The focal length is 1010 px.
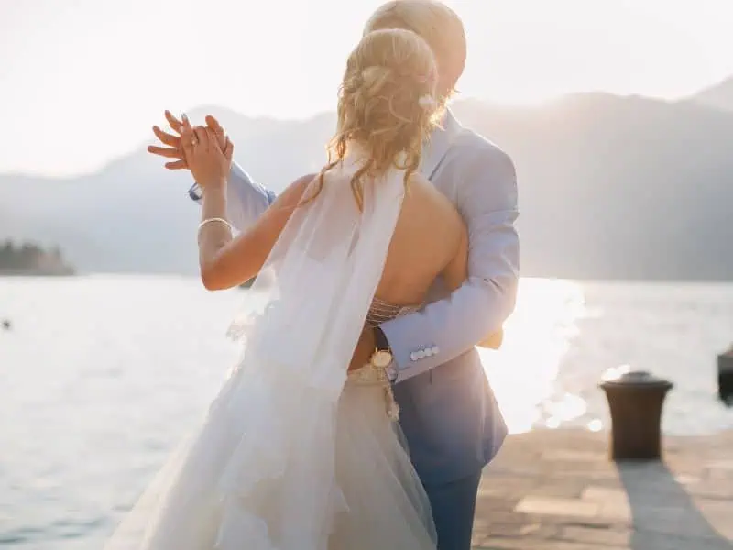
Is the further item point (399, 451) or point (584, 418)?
point (584, 418)

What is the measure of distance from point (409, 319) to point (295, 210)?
0.35 m

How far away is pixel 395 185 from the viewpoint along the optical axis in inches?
89.4

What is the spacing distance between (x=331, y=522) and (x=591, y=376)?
44936 millimetres

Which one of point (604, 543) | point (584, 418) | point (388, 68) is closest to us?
point (388, 68)

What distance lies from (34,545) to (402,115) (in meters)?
13.8

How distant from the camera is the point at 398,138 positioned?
2.24 m

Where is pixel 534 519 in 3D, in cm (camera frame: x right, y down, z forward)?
(103, 149, 616)

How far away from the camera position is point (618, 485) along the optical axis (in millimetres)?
7102

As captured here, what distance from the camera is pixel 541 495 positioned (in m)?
6.82

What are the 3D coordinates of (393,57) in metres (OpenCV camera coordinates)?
(0.06, -0.47, 2.19)

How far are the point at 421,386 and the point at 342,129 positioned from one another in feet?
2.08

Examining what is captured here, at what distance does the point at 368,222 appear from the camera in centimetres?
227

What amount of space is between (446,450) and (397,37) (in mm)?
968

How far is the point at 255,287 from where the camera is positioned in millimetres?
2324

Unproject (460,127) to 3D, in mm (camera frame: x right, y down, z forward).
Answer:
(236, -369, 2537)

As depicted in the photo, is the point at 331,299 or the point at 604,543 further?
the point at 604,543

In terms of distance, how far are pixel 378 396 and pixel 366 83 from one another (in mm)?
718

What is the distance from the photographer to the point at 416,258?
90.8 inches

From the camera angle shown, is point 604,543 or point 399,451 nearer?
point 399,451

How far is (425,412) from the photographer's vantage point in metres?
2.42

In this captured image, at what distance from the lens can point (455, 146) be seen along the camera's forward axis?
8.08 feet

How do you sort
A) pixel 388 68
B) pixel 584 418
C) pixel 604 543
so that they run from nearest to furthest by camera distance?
pixel 388 68 < pixel 604 543 < pixel 584 418
